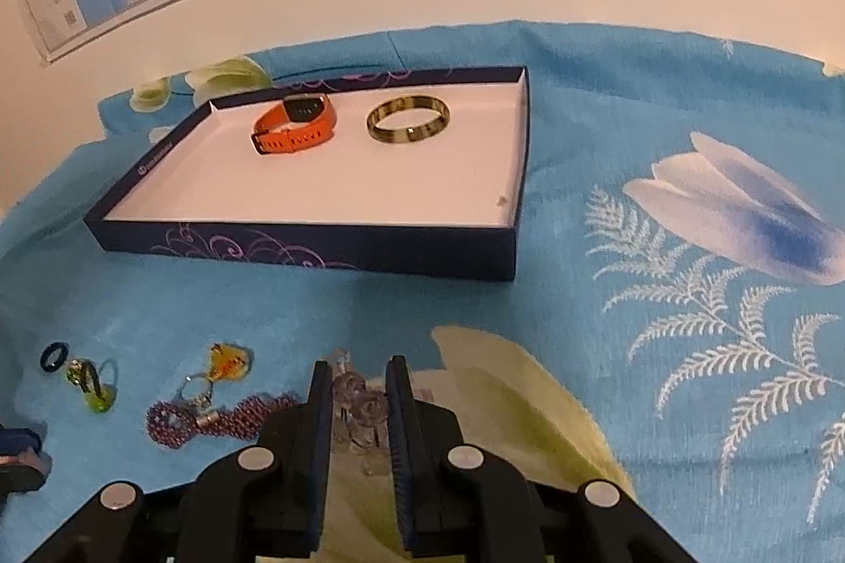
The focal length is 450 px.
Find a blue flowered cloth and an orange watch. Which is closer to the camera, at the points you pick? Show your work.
Blue flowered cloth: at (711, 327), depth ≈ 14.3 cm
Orange watch: at (307, 110), depth ≈ 35.6 cm
Compare the depths: 14.3 < 35.6
Answer: blue flowered cloth
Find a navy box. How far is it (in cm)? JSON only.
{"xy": [355, 202], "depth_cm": 26.5}
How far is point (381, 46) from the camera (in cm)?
38.3
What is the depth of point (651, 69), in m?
0.290
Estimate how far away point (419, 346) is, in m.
0.182
